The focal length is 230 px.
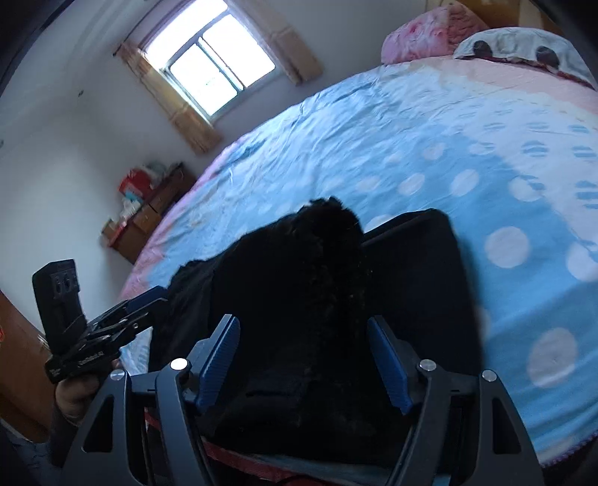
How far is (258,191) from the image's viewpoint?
1.481 ft

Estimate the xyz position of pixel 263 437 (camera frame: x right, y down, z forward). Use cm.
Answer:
(-2.0, 9.5, 9.2)

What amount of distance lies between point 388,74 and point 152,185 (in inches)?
101.50

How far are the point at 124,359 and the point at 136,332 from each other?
359 mm

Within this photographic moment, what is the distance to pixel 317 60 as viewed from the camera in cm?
153.2

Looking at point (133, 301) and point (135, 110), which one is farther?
point (135, 110)

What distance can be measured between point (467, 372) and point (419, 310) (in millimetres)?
46

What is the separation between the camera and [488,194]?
4.78 inches

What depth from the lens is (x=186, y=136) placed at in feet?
6.63

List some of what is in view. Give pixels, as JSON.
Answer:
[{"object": "pants", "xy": [317, 299]}]

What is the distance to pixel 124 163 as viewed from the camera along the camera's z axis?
2.09 meters

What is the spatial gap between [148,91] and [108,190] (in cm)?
123.3

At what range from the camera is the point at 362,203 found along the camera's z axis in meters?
0.23

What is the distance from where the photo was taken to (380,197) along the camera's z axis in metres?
0.21

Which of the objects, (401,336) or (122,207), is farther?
(122,207)

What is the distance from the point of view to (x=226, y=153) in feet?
4.10

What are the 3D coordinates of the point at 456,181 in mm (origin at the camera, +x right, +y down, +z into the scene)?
(131, -64, 153)

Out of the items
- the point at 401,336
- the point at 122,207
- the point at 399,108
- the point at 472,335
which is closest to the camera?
the point at 472,335
